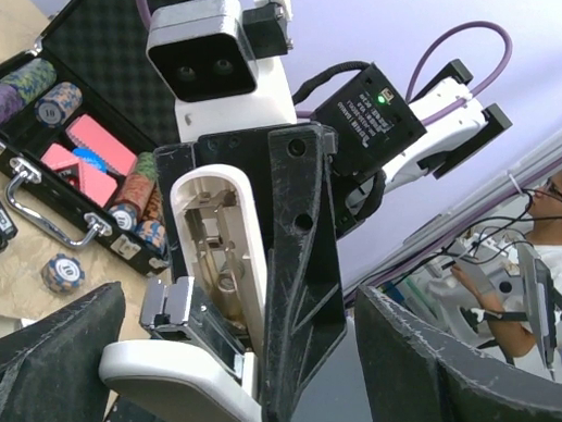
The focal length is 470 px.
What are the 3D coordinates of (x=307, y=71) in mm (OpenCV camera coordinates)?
(44, -239, 804)

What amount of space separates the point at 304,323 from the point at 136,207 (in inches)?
17.21

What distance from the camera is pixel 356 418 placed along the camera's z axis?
0.767 m

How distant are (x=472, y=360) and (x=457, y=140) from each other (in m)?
0.452

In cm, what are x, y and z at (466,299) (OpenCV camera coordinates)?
(57.8, 27.7, 147.2)

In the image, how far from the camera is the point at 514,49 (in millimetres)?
777

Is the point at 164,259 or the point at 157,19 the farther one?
the point at 164,259

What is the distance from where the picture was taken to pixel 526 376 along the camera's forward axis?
0.082m

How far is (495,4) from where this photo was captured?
753mm

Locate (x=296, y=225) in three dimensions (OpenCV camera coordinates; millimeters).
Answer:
(6, 6, 195)

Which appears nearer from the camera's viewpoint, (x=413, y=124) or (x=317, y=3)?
(x=413, y=124)

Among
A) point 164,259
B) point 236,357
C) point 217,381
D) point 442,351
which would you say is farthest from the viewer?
point 164,259

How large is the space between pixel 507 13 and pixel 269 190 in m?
0.723

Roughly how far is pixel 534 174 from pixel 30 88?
0.777 metres

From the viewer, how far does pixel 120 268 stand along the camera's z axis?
1.827ft

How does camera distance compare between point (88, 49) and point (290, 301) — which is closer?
point (290, 301)

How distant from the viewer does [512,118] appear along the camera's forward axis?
0.820 metres

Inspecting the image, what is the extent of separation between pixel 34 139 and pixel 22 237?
13.3 cm

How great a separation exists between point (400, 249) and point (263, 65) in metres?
0.732

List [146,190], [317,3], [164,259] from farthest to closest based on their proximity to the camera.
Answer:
1. [317,3]
2. [146,190]
3. [164,259]

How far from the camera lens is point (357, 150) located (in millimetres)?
298

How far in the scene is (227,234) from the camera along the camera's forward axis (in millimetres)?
175

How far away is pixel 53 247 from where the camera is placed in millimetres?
496
